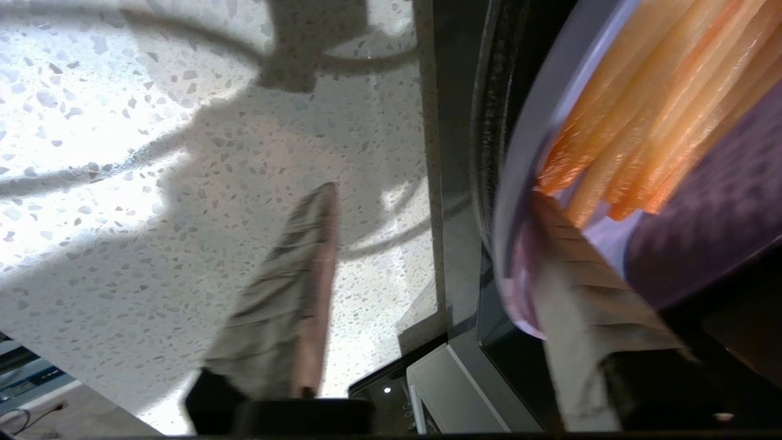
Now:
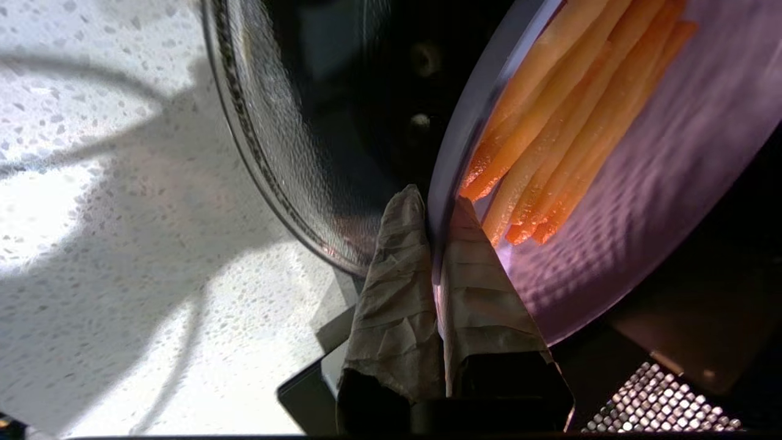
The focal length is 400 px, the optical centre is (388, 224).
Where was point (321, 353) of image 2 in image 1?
[399, 355]
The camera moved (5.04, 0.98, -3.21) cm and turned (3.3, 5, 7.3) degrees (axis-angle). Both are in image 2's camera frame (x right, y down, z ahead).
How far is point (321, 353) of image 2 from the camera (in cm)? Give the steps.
In image 1: (399, 355)
Lens distortion: small
Corrected for the turn = (399, 355) rotated by (-3.3, -5, -7.3) degrees = (382, 381)
Disparity in x = 382 - 321 = 61 px
Pixels from centre = 382 - 388 = -6 px
Depth = (focal length * move right - pixels from centre * move ahead) / disparity = (400 * 5.04 - (-6) * (-3.21)) / 61 = (2016 - 19.26) / 61 = 1996.74 / 61 = 32.7 cm
